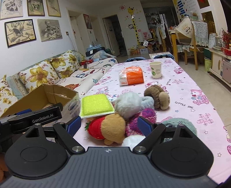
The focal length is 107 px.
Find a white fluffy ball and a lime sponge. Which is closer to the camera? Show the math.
White fluffy ball: pixel (127, 105), depth ≈ 21.4 cm
Lime sponge: pixel (96, 106), depth ≈ 25.7 cm
Comparison: 21.4 < 25.7
Closer: white fluffy ball
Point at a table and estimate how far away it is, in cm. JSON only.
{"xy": [188, 86], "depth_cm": 33.8}
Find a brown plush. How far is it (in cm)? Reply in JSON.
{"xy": [157, 96], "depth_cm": 26.8}
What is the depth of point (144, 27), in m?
2.895
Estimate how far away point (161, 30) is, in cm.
160.7
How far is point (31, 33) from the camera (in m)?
1.004
